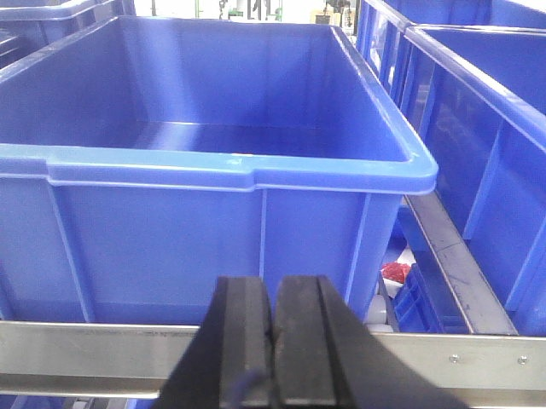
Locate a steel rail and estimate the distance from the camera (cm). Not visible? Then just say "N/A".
(478, 359), 34.8 cm
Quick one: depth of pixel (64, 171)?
It's 25.5 cm away.
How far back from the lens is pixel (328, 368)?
8.7 cm or so.
